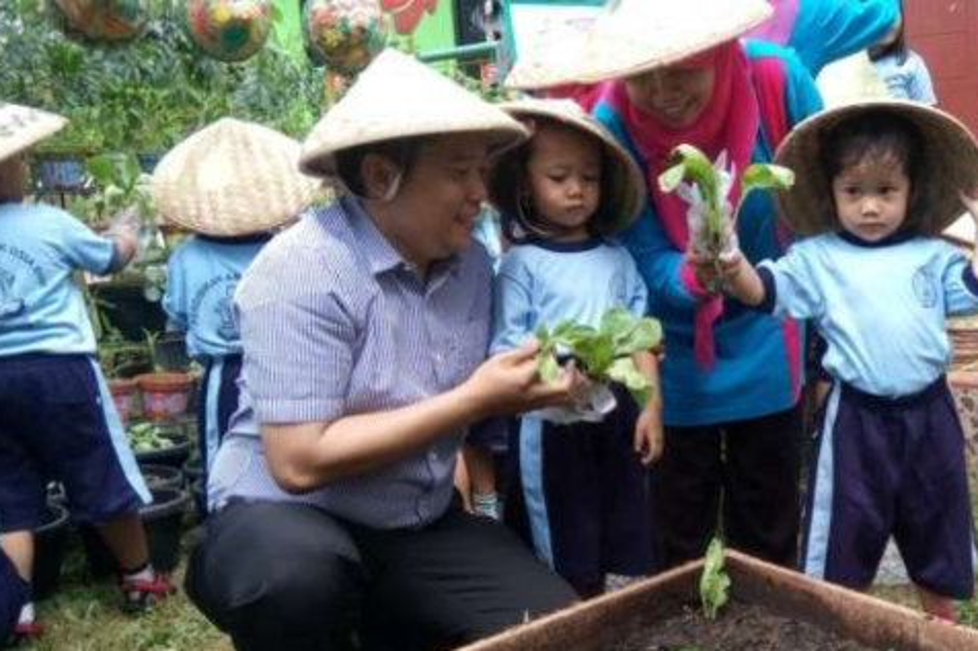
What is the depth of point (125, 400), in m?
4.824
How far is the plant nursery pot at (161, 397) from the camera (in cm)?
475.8
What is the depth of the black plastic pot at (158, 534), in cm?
393.4
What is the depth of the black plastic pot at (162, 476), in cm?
430.1
